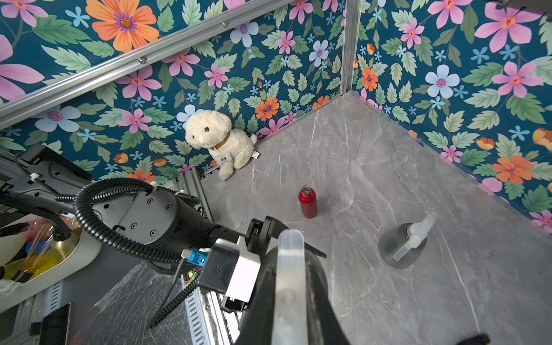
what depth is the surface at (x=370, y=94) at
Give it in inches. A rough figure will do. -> Depth: 30 inches.
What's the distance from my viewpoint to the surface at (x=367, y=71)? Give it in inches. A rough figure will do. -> I'd estimate 29 inches.
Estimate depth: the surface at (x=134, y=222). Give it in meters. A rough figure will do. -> Close to 0.21 meters.
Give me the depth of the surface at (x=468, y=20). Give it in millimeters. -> Approximately 425 millimeters.
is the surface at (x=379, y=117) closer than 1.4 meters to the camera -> Yes.
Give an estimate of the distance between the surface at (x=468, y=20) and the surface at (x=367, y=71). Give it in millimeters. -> Around 322 millimeters, point to point.
